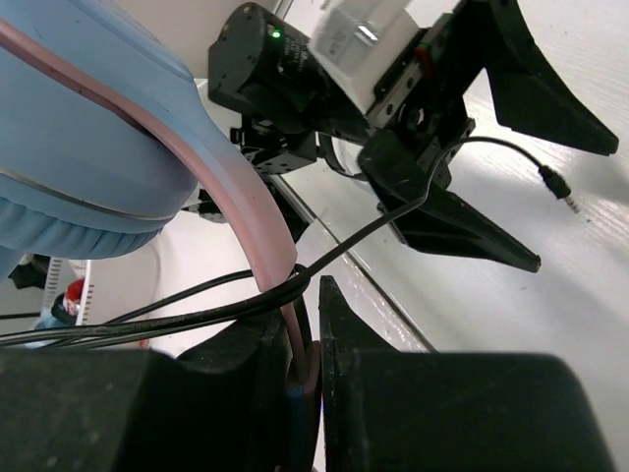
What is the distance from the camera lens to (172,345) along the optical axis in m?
0.745

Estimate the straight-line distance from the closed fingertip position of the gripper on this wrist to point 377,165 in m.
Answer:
0.077

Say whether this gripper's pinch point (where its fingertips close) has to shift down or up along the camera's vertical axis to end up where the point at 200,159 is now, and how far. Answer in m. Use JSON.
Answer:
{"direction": "up", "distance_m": 0.036}

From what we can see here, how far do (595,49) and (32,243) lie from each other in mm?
431

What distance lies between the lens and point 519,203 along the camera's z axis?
0.368 m

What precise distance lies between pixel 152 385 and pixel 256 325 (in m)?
0.061

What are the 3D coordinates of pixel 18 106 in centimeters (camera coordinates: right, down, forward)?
(-5.6, -2.3, 7.0)

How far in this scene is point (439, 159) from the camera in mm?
249

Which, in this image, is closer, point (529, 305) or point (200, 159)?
point (200, 159)

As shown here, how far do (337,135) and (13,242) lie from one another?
0.767ft

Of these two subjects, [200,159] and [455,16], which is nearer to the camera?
[200,159]

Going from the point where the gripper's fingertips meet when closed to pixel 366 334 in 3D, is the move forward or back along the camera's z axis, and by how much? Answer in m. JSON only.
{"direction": "back", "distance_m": 0.061}

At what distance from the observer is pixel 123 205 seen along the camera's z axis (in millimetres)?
88

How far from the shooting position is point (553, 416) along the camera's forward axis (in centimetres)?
3.2

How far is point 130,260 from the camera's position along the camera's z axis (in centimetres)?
80.0

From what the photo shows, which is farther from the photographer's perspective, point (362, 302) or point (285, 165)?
point (362, 302)

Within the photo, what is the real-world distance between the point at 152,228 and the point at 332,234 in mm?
426

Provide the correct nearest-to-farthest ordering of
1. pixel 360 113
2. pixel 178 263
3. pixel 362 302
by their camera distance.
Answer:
pixel 360 113 → pixel 362 302 → pixel 178 263

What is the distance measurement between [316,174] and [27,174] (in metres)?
0.493

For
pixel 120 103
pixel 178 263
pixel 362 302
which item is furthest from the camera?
pixel 178 263

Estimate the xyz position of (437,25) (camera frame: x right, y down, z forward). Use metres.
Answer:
(0.063, -0.113, 0.209)

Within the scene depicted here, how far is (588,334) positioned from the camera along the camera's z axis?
0.321 metres

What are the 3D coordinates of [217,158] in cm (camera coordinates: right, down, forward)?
(-2.5, -1.7, 9.0)

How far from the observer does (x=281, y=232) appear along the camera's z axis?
10.2cm

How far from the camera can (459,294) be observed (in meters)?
0.399

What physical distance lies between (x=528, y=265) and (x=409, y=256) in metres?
0.228

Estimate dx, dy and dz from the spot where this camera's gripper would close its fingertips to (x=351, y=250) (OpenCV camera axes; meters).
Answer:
(0.042, 0.003, 0.351)
